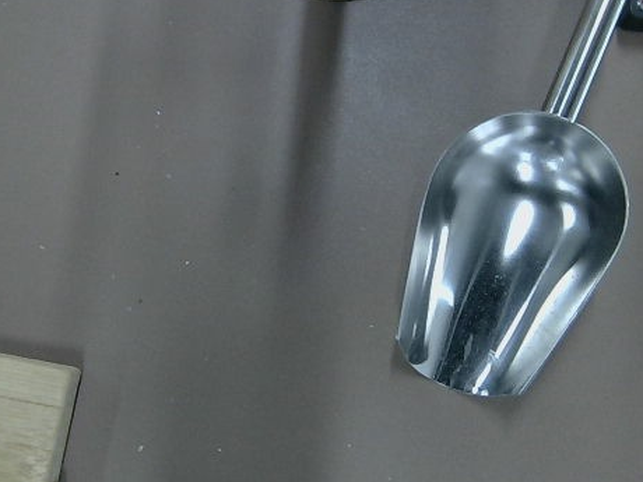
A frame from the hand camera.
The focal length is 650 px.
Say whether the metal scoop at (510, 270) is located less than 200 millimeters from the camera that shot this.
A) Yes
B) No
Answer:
B) No
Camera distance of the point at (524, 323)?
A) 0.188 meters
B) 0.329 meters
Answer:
B) 0.329 meters
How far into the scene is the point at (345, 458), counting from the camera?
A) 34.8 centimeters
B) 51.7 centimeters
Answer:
A) 34.8 centimeters
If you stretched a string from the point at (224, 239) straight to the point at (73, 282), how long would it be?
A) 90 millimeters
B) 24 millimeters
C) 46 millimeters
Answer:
A) 90 millimeters
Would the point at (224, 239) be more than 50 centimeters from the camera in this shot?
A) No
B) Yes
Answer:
A) No
